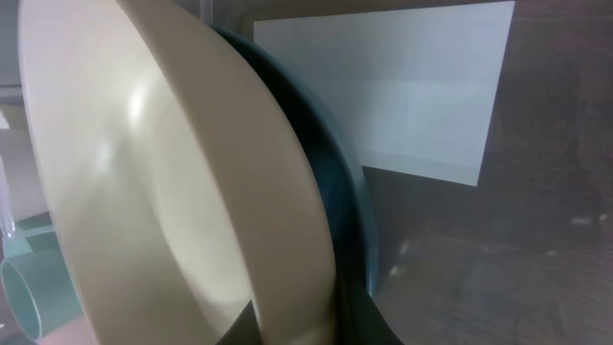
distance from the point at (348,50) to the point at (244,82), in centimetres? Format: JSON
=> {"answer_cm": 9.6}
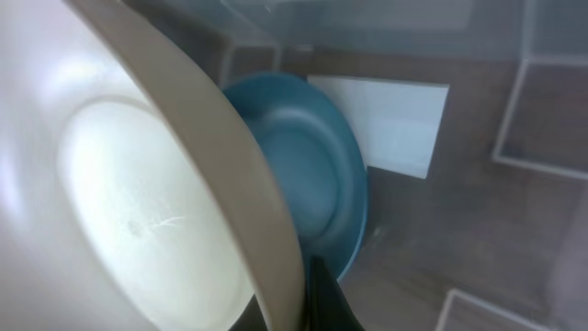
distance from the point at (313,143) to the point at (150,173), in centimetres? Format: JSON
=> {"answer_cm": 18.4}
